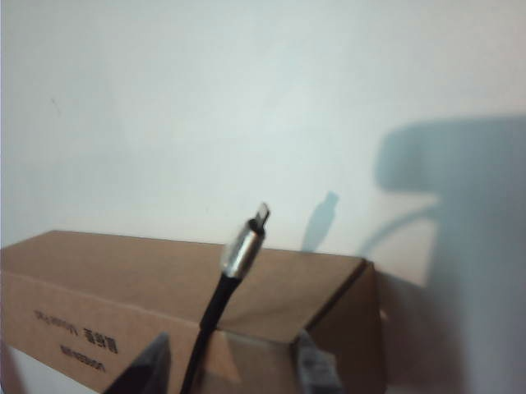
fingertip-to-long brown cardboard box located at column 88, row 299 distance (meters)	0.120
